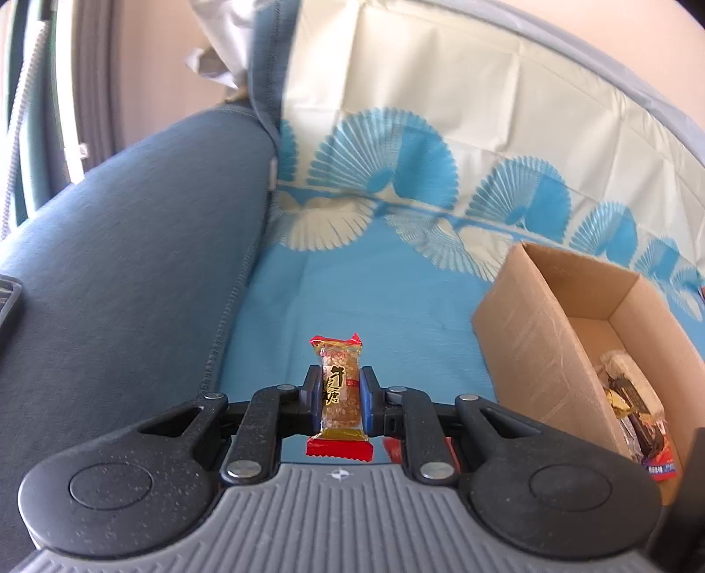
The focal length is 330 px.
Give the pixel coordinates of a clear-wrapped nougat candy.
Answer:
(338, 388)

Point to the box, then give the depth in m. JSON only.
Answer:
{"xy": [537, 326], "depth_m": 0.276}

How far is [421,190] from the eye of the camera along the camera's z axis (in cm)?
54.8

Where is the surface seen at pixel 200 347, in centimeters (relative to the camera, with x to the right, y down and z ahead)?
(-11.2, 4.2, 23.9)

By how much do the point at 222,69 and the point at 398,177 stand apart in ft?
1.269

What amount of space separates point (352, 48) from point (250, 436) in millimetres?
567

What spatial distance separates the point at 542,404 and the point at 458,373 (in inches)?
4.43

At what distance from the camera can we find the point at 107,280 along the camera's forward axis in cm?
15.4

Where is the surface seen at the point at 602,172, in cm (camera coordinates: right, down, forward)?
(58.9, -27.9, 53.2)

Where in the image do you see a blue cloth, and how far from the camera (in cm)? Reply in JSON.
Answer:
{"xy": [365, 300], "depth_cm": 40.9}

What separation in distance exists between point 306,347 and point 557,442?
29.4cm

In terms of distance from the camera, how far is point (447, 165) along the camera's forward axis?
20.91 inches

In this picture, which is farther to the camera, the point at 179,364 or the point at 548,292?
the point at 548,292

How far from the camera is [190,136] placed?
0.338m

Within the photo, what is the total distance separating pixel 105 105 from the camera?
1.779 feet

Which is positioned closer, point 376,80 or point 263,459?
point 263,459

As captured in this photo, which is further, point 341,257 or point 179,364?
point 341,257

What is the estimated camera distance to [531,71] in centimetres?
44.0

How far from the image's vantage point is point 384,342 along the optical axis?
0.363 metres

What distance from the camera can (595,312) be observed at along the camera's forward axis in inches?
16.08
